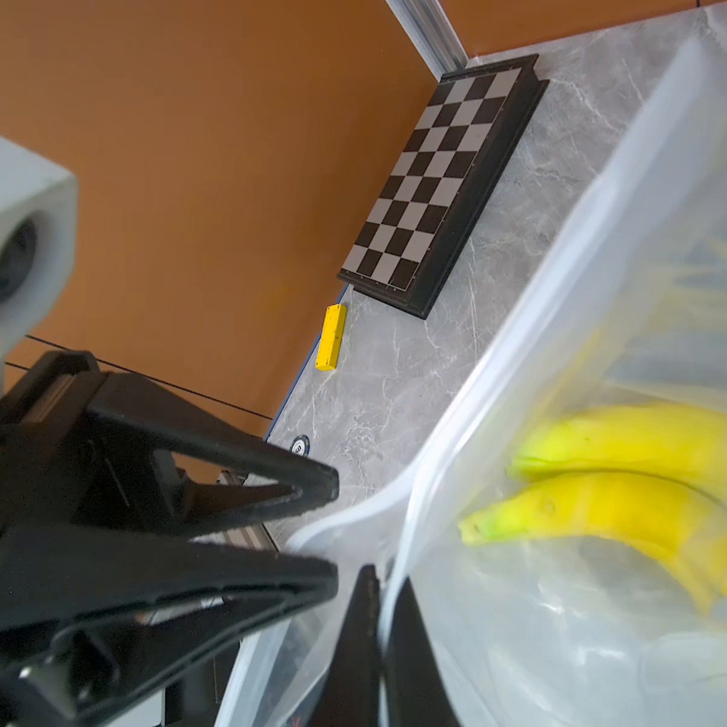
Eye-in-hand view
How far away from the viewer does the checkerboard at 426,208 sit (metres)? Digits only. 0.507
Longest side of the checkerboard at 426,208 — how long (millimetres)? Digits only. 317
